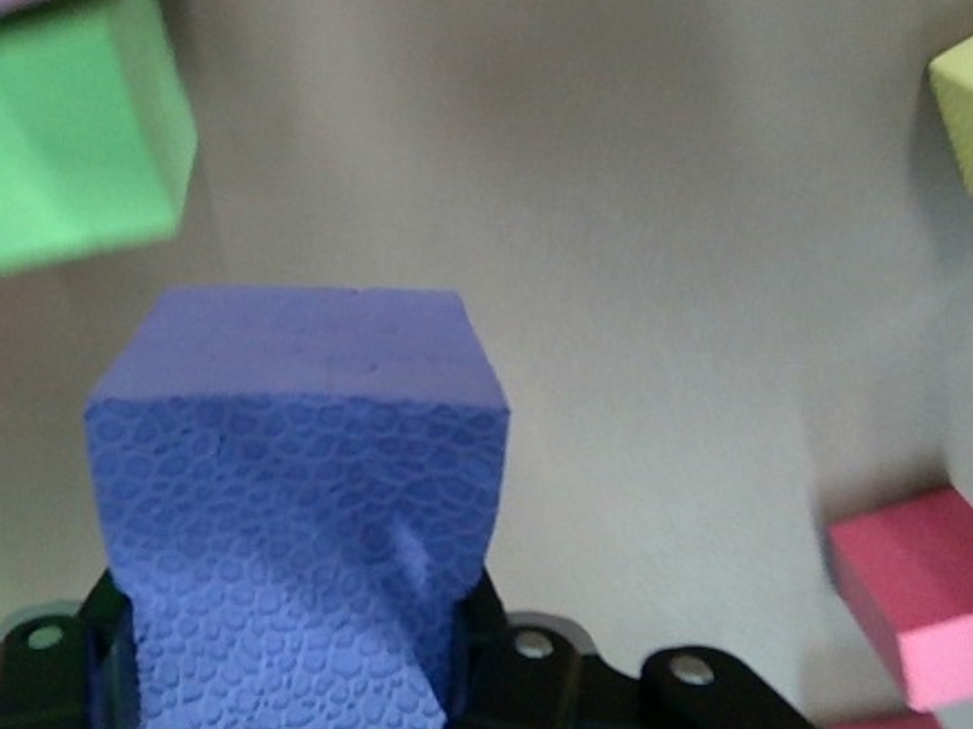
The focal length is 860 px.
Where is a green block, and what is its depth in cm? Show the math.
Position in the image: (49, 120)
Opposite edges: (13, 19), (90, 250)
Apparent span = √((90 − 13)² + (250 − 19)²) = 243 px
True span ≈ 6.4 cm
Distance from the camera = focal length × true span / apparent span = 860 × 6.4 / 243 = 22.7 cm
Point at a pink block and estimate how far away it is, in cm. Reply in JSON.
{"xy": [956, 614], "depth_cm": 34.7}
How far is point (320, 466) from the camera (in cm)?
11.8
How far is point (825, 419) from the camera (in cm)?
36.4
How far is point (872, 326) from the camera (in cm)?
33.9
